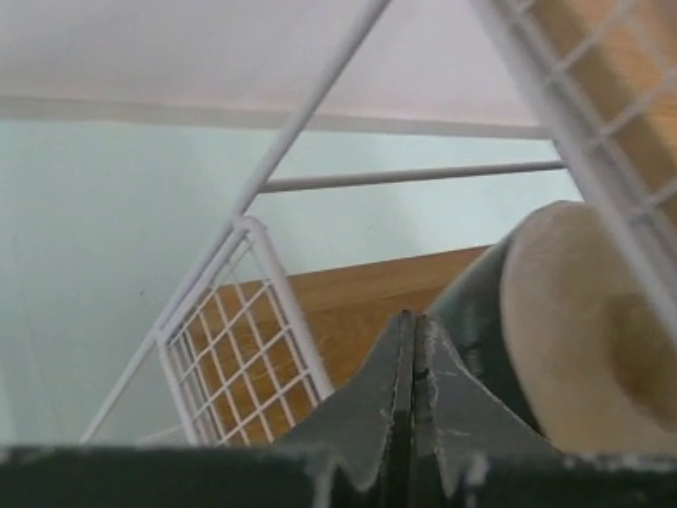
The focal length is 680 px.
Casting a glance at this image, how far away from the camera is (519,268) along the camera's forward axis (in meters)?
0.167

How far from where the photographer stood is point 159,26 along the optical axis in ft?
1.753

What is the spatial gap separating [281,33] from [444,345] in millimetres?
512

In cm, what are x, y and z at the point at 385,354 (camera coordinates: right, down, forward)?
(0.8, 1.7, 11.8)

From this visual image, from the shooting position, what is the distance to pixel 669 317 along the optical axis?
3.68 inches

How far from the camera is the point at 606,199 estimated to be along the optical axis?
9.9cm

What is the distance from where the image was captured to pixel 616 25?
4.06 inches

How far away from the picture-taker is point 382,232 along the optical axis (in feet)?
2.176

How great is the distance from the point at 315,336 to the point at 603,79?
0.172 metres

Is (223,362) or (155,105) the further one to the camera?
(155,105)

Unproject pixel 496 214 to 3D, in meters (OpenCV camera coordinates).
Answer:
(0.183, -0.045, 0.769)

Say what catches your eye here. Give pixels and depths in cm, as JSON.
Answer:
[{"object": "dark roll", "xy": [606, 350], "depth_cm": 16.4}]

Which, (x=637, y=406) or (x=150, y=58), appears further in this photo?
(x=150, y=58)

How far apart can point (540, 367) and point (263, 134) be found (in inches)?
21.02

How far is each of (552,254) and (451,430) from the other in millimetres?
101

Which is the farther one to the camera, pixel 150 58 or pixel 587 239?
pixel 150 58

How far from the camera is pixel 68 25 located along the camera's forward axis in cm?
50.6

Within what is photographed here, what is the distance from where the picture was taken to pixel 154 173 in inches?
22.47
